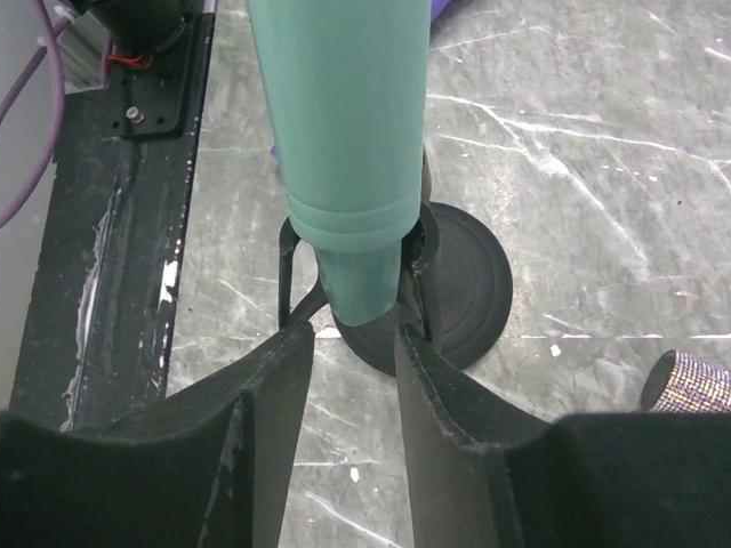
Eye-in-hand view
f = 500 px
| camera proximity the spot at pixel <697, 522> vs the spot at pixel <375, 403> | the spot at pixel <697, 522> |
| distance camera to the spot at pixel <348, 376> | 13 inches |
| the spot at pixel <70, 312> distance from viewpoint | 14 inches |
